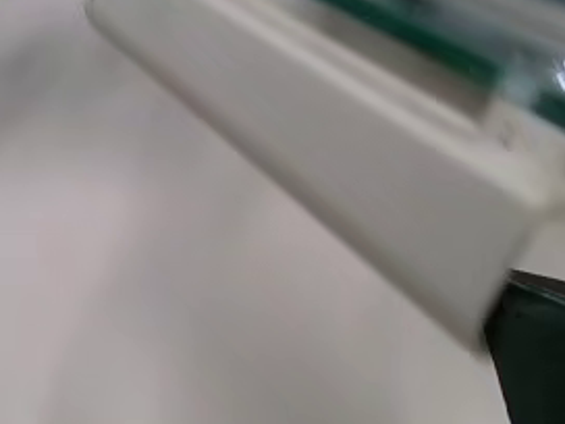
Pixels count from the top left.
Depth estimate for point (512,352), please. Roughly 9.5 cm.
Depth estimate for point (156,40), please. Roughly 14.5 cm.
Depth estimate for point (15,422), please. Roughly 20.1 cm.
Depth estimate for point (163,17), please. Roughly 14.4 cm.
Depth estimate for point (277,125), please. Roughly 12.3 cm.
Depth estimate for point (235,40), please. Roughly 13.0 cm.
